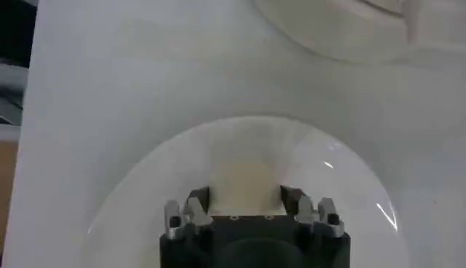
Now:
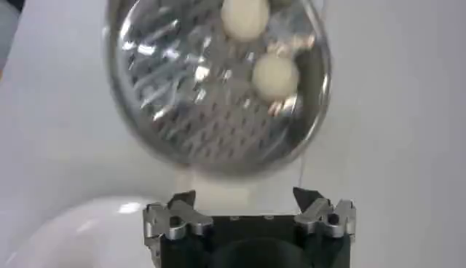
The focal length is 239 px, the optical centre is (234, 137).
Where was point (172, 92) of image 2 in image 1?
out of view
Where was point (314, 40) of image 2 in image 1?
out of view
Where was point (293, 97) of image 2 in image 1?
out of view
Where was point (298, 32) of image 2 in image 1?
out of view
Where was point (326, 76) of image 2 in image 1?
out of view
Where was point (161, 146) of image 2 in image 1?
out of view
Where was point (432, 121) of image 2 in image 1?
out of view
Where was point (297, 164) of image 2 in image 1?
out of view
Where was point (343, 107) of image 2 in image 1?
out of view
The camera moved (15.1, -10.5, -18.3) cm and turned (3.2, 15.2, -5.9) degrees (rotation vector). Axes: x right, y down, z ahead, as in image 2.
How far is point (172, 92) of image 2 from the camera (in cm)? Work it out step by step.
In image 1: out of view, so can't triangulate
Estimated depth ≈ 32.1 cm
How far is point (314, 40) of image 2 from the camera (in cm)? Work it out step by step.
In image 1: out of view, so can't triangulate
Estimated depth ≈ 35.7 cm
